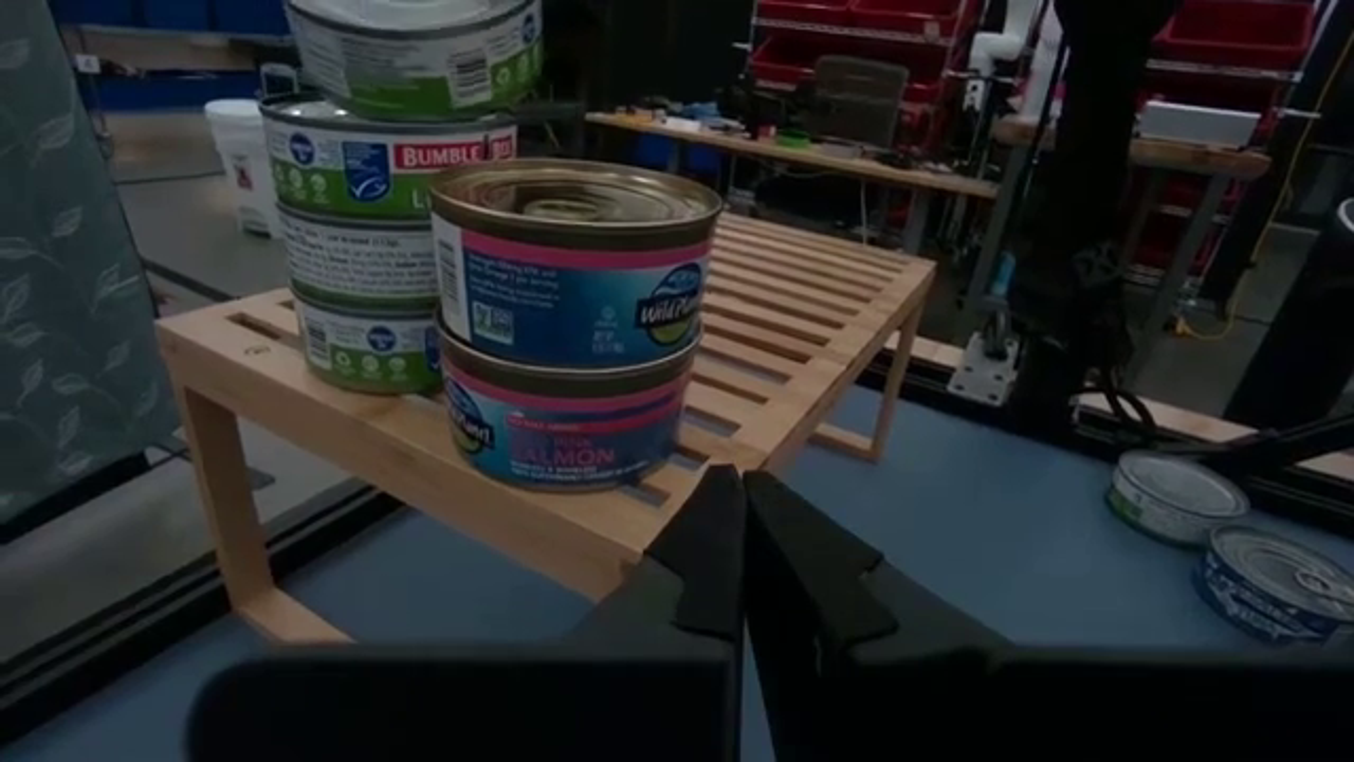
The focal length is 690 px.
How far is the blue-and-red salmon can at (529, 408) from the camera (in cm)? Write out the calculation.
Actual size ~ 7.1 cm
Edge pixels: (447, 402), (677, 421)
Size in the image = sqrt((677 - 447)**2 + (421 - 402)**2) = 231 px
Distance = focal length * actual size / size in the image = 690 * 7.1 / 231 = 21.2 cm
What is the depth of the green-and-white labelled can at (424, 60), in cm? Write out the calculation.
Actual size ~ 7.5 cm
Edge pixels: (301, 60), (542, 60)
Size in the image = 542 - 301 = 241 px
Distance = focal length * actual size / size in the image = 690 * 7.5 / 241 = 21.5 cm
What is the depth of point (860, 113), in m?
3.084
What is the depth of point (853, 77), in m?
3.126
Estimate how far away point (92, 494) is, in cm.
160.0
